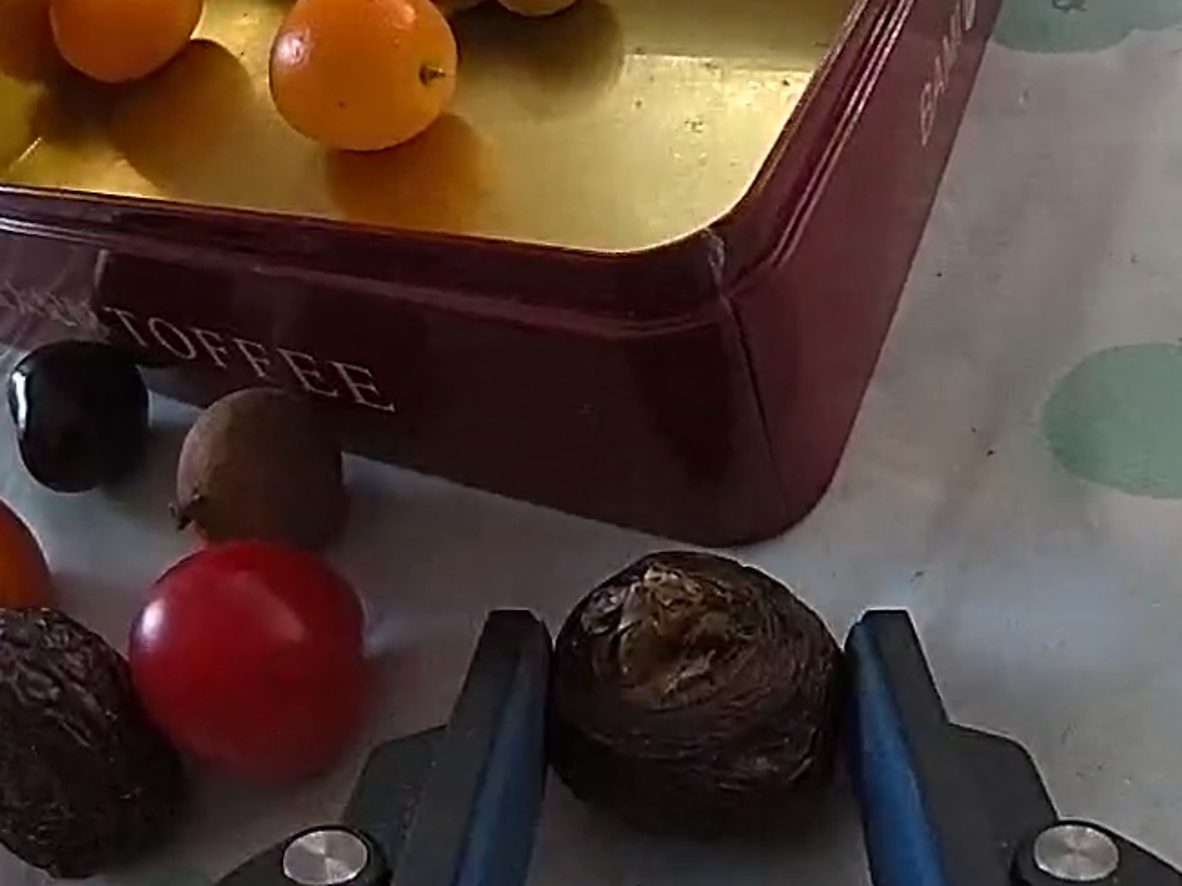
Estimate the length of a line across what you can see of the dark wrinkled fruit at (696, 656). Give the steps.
Real size ≈ 3.0 cm
Endpoints: (683, 832), (704, 555)
Size in pixels = sqrt((704 - 683)^2 + (832 - 555)^2) = 278 px
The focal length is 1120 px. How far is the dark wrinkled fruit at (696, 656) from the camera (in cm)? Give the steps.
Distance = focal length * real size / size in pixels = 1120 * 3.0 / 278 = 12.1 cm
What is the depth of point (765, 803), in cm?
11.0
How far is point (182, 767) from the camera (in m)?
0.135
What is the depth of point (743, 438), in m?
0.130
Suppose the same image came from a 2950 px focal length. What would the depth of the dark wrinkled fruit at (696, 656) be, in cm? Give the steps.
Distance = focal length * real size / size in pixels = 2950 * 3.0 / 278 = 31.8 cm
